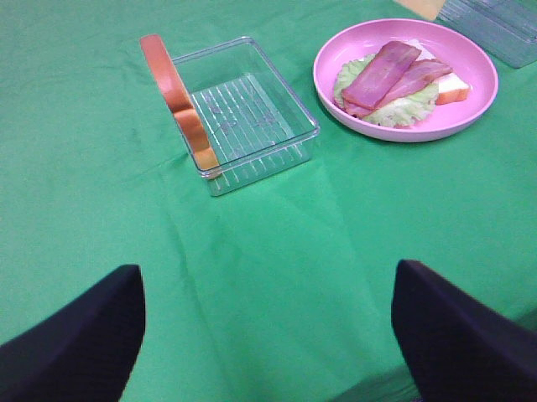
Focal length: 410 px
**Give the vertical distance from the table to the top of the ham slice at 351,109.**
Approx. 26 mm

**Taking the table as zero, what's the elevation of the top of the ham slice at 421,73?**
Approx. 41 mm

